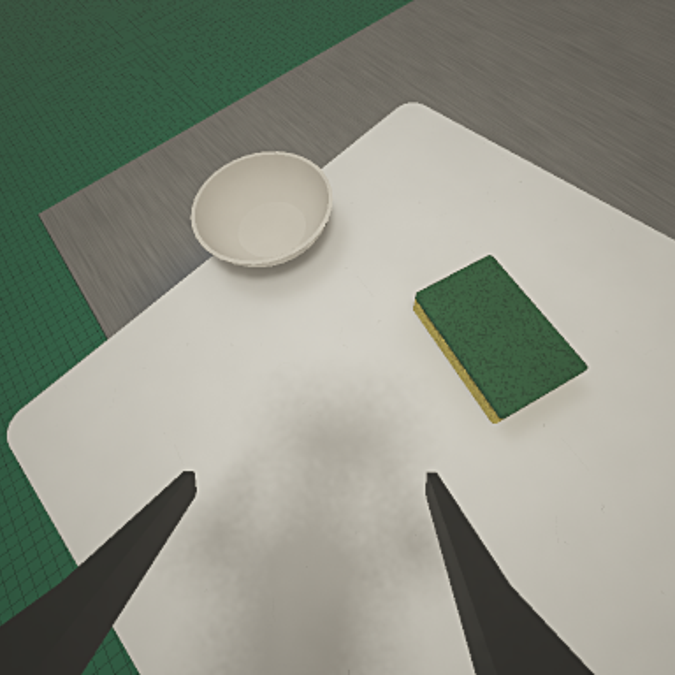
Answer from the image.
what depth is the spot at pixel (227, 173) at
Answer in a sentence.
It's about 11.9 inches away.
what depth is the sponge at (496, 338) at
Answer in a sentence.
It's about 9.2 inches away.
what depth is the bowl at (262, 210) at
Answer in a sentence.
It's about 12.5 inches away.
